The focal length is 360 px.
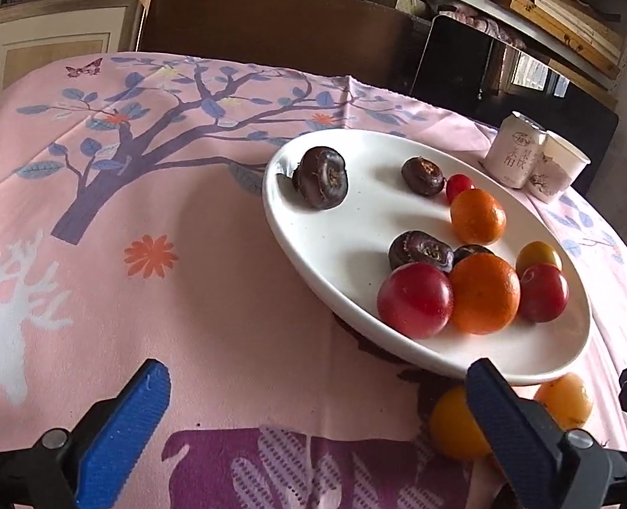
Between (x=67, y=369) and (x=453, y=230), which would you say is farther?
(x=453, y=230)

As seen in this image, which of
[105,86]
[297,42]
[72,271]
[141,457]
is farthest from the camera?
[297,42]

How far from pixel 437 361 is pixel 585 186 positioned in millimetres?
1637

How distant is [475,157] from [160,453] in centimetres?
48.5

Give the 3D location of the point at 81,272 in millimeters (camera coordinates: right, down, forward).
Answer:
(-127, 9, 171)

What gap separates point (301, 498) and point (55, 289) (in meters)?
0.16

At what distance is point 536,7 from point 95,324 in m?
1.43

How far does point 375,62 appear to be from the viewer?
3.369 feet

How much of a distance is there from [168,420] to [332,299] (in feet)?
0.29

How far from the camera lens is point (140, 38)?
853 millimetres

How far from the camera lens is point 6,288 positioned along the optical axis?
0.14 m

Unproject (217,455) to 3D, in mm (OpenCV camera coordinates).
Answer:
(-39, 80, 127)

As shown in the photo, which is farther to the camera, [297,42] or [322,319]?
[297,42]

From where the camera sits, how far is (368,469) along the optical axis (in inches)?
5.36

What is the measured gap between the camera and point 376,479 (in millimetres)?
133

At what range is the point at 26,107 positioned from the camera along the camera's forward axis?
0.913ft

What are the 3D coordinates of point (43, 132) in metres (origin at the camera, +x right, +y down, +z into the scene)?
(-0.251, -0.115, 0.255)

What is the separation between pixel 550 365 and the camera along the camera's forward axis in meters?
0.17

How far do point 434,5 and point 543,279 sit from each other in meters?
1.25

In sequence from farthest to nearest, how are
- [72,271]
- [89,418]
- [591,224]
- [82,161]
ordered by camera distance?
[591,224], [82,161], [72,271], [89,418]

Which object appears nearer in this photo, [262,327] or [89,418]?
[89,418]

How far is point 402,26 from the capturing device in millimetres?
957

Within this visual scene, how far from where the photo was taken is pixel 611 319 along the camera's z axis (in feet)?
0.85
